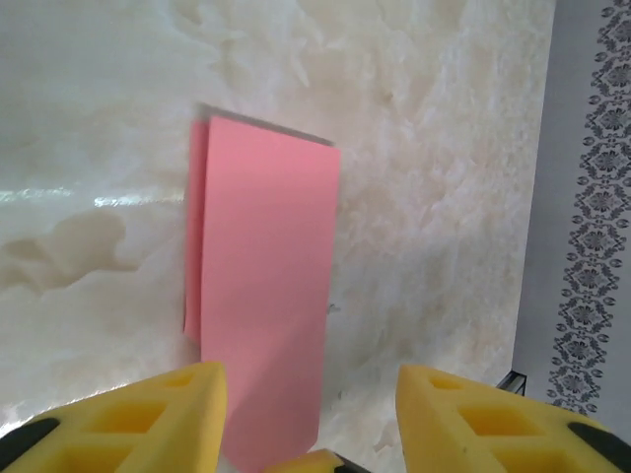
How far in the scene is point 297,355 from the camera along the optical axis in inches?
9.62

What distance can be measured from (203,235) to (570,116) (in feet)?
2.06

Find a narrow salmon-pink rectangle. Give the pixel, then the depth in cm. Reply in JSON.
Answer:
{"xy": [267, 286], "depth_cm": 21.9}

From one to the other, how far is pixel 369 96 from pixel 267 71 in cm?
8.7

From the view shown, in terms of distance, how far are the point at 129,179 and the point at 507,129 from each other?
1.418ft

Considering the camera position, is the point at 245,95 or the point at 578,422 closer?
the point at 578,422

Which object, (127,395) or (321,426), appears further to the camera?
(321,426)

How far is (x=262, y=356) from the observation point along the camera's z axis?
224 millimetres

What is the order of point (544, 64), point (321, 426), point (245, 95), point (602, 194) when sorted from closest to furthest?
point (245, 95)
point (321, 426)
point (544, 64)
point (602, 194)

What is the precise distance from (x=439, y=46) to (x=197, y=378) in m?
0.33

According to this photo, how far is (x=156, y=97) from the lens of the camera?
0.16 m

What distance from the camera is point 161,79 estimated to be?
15.9 centimetres

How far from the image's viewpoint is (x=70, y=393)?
0.15m

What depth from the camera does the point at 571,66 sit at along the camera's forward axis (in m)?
0.57

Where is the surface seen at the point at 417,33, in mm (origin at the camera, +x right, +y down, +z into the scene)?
(81, -154, 289)

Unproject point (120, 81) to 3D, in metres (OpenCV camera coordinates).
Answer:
(-0.073, -0.061, 0.148)

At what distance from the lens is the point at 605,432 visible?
6.1 centimetres

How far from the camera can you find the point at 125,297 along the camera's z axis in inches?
6.40
